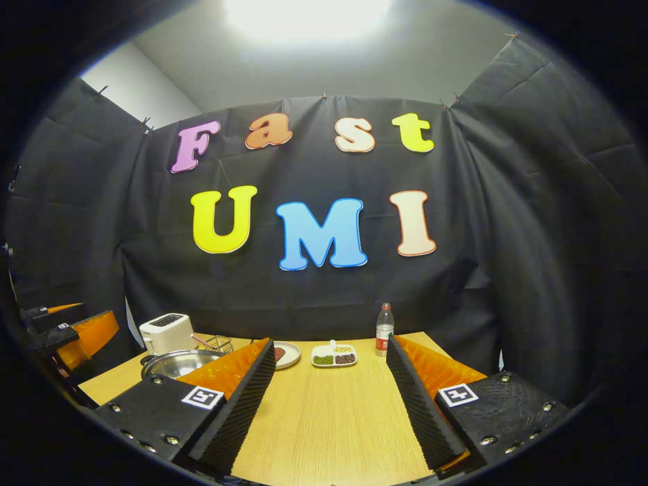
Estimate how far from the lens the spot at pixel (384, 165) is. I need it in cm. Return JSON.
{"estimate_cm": 88.7}
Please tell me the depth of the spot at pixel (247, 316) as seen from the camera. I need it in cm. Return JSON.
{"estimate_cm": 87.8}
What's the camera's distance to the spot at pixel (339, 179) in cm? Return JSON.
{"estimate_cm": 89.2}
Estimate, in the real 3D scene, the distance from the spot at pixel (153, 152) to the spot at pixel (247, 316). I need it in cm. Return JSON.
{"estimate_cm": 119.2}
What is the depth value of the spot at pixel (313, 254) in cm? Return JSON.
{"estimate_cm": 86.7}
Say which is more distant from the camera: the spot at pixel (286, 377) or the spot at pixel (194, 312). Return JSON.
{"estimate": "spot at pixel (194, 312)"}
